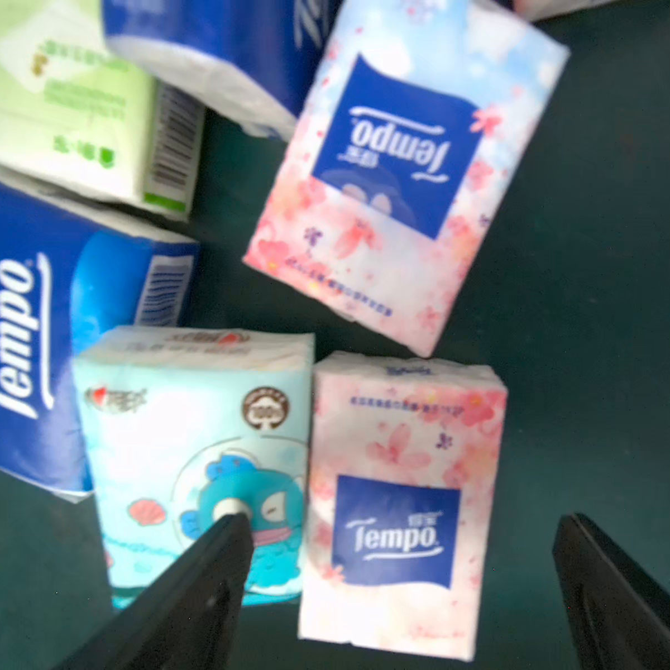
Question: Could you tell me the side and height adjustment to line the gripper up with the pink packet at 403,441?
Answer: Left by 0.0 inches and up by 0.7 inches

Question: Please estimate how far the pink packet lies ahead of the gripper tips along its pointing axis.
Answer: 0.6 inches

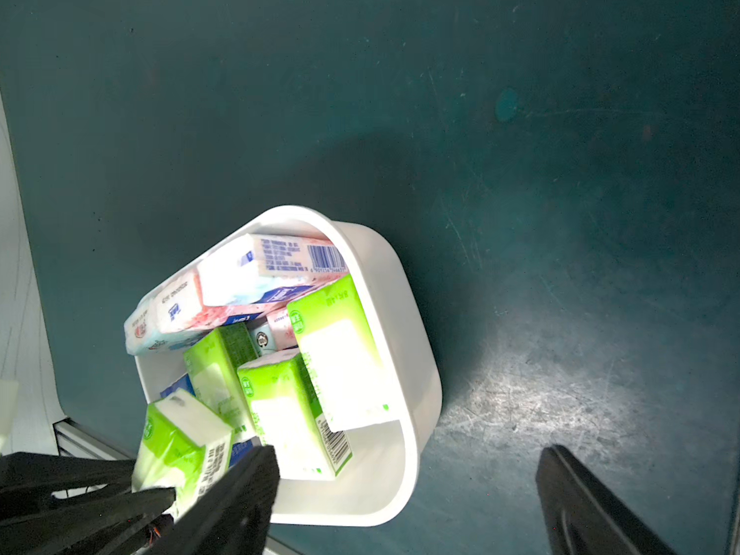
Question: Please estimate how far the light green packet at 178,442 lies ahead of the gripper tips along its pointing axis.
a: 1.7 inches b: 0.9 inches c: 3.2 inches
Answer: c: 3.2 inches

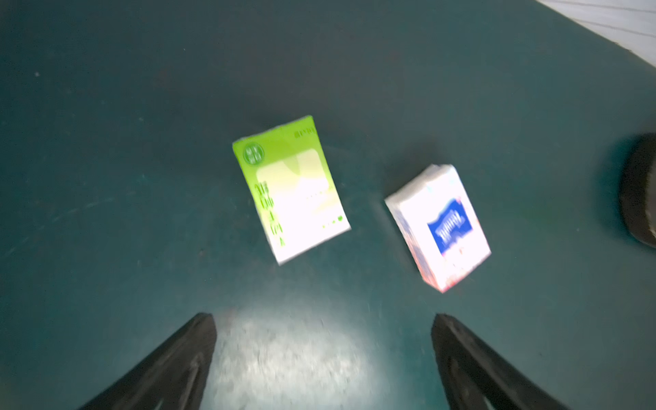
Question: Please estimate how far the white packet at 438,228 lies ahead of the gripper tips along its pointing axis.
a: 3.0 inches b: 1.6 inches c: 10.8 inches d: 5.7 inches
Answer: a: 3.0 inches

